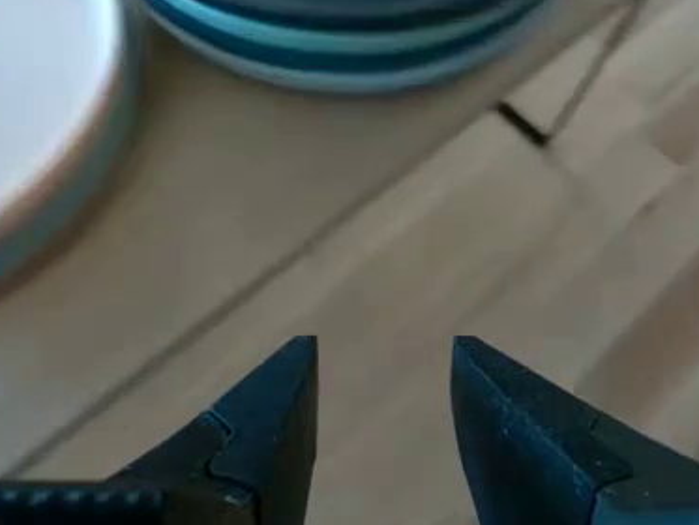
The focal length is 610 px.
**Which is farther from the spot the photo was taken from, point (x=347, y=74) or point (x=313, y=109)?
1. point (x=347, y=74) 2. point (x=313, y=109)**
2.

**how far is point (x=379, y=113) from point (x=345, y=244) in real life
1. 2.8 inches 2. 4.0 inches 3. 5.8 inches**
3.

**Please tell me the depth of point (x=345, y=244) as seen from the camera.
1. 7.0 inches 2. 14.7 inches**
2.

